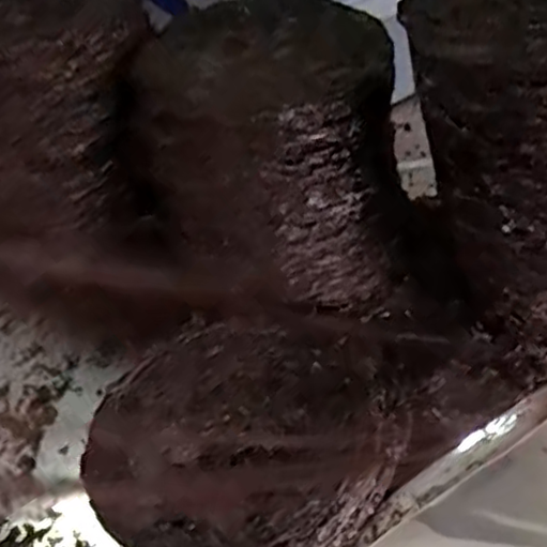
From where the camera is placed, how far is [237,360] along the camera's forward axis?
0.578 meters

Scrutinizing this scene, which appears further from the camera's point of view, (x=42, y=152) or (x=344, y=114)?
(x=42, y=152)

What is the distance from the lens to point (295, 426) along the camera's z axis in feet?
1.717

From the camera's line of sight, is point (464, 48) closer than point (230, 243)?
Yes

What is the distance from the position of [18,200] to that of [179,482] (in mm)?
321

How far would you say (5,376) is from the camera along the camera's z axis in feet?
2.256

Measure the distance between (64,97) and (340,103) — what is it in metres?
0.218

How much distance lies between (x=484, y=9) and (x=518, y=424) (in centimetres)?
28.3

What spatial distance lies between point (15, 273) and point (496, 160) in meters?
0.487

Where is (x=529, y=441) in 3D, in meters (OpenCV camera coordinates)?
(0.184, 0.120, 0.525)

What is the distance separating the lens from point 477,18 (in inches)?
18.72

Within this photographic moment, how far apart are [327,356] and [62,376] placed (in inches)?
9.64

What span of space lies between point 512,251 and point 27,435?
0.412m

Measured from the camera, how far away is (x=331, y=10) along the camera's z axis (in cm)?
65.5

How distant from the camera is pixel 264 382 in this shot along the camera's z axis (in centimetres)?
56.0

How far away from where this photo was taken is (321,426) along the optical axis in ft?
1.700

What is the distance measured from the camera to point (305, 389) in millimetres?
551

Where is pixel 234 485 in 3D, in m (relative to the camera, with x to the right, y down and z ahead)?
(-0.025, 0.140, 0.494)

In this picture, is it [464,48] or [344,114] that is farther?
[344,114]

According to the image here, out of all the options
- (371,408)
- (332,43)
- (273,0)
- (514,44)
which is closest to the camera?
(514,44)

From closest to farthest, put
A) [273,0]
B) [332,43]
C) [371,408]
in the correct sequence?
1. [371,408]
2. [332,43]
3. [273,0]

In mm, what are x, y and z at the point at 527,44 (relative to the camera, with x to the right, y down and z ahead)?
(144, -129, 435)

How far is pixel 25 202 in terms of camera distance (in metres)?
0.702
